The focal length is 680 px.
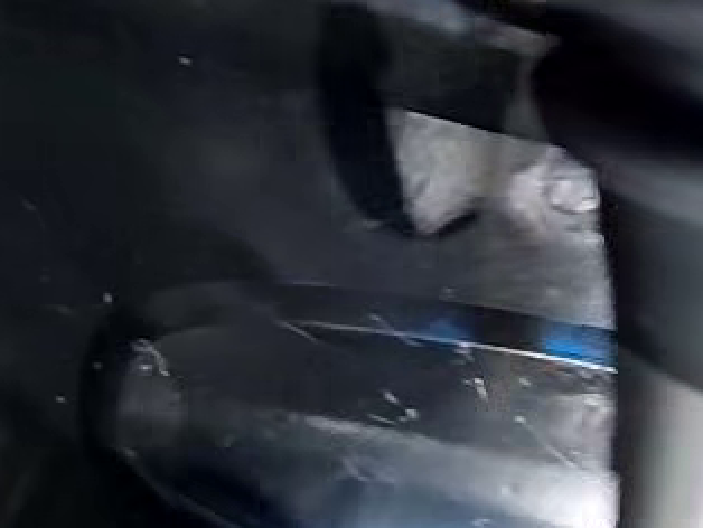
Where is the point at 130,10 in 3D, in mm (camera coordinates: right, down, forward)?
(-41, -48, 136)

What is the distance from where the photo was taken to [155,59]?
150mm

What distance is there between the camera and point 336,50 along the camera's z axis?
13.2cm

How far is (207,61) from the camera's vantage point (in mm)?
142

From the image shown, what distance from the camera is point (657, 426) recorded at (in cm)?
8.1

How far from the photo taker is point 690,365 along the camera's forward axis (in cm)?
7.3

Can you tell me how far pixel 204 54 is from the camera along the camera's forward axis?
0.461 ft

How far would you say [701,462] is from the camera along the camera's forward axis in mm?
78

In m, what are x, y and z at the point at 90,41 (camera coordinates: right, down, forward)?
(-0.056, -0.048, 0.156)

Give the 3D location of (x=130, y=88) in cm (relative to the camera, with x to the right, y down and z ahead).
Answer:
(-5.3, -4.3, 17.4)

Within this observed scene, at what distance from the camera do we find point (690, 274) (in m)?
0.065

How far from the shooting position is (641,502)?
0.089m
